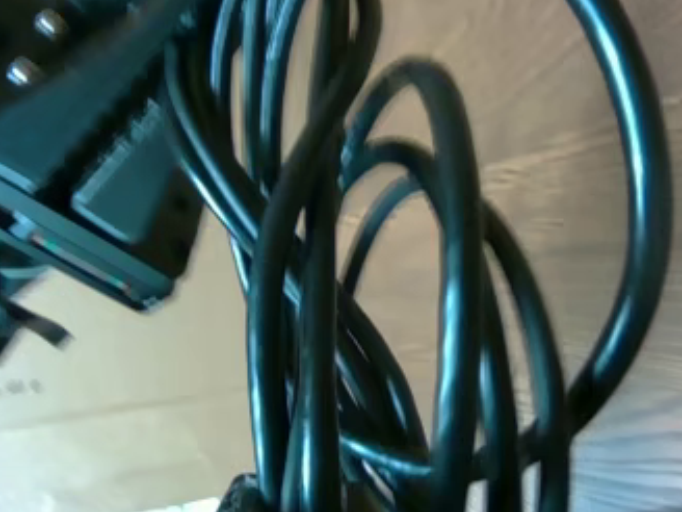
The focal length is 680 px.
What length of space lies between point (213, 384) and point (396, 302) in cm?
31.8

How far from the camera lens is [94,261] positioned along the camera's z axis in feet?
0.614

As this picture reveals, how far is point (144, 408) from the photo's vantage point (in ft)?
3.011

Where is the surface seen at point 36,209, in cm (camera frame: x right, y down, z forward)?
(-7.8, -1.2, 17.1)

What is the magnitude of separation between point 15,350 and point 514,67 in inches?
28.65

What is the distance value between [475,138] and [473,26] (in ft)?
0.291

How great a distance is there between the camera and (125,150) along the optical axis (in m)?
0.166

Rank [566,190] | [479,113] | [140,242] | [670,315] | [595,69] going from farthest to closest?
1. [479,113]
2. [566,190]
3. [595,69]
4. [670,315]
5. [140,242]

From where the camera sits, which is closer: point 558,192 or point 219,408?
point 558,192

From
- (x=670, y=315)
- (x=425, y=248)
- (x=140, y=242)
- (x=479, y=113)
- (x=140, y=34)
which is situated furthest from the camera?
(x=425, y=248)

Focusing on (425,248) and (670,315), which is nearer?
(670,315)

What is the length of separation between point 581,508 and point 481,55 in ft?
1.155

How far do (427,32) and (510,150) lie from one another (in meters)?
0.169

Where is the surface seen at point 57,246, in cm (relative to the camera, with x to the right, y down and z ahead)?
(-7.8, -0.3, 18.4)

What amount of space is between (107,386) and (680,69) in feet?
2.596

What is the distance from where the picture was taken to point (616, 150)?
407 mm

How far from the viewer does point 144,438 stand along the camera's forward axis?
2.999 feet

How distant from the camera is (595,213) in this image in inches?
17.04

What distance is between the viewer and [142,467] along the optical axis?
91.0 cm

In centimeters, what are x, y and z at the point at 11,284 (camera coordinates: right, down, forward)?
(-10.6, 0.9, 21.3)

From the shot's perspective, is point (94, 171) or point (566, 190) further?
point (566, 190)

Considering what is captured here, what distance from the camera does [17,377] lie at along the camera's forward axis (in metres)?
0.880

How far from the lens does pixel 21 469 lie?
0.871 metres
